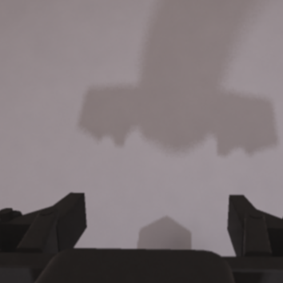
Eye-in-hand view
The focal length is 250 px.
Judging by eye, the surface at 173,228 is 6 inches from the camera.
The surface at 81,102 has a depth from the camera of 9 inches.
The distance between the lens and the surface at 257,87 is 8 inches.
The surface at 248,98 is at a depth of 8 inches.
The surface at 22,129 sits 9 inches from the camera.
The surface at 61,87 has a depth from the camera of 10 inches.
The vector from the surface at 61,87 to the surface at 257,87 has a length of 7 inches.
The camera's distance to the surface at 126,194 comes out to 7 inches.
